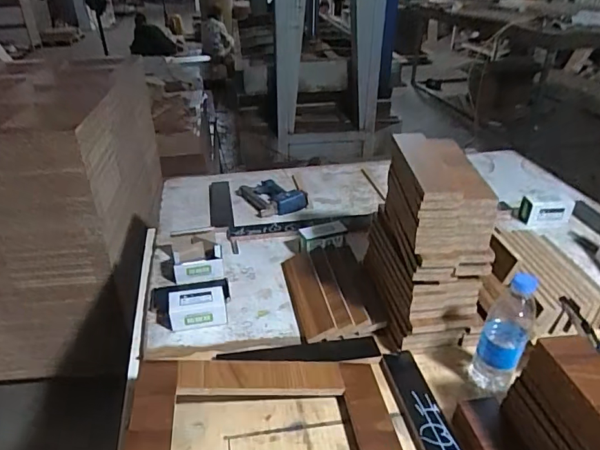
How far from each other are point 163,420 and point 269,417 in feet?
0.574

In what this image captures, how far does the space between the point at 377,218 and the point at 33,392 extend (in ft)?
5.371

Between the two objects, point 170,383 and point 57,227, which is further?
point 57,227

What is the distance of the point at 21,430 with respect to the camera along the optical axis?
1761mm

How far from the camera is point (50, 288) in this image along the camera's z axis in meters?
1.530

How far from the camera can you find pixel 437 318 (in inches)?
32.59

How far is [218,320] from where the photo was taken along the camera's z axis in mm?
903

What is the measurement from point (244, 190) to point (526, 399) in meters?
0.985

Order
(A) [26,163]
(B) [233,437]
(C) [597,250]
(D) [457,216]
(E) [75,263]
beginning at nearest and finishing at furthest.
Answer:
(B) [233,437] → (D) [457,216] → (C) [597,250] → (A) [26,163] → (E) [75,263]

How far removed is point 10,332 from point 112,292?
455mm

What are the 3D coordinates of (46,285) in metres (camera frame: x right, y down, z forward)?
(-0.868, 0.207, 1.514)

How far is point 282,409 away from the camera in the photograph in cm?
74.3

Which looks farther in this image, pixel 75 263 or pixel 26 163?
pixel 75 263

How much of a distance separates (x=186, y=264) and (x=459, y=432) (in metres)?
0.645

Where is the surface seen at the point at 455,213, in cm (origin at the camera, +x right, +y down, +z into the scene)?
(25.1, -1.6, 76.7)

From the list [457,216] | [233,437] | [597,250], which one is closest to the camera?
[233,437]

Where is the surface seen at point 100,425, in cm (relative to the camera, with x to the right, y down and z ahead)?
(-82.4, 83.3, 180.6)

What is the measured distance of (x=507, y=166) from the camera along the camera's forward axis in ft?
5.481

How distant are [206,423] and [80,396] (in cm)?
139.8

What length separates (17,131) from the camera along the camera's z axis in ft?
4.498

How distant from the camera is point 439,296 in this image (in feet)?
2.697

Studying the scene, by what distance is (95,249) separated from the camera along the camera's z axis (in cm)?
147.5

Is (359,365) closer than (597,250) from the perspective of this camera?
Yes
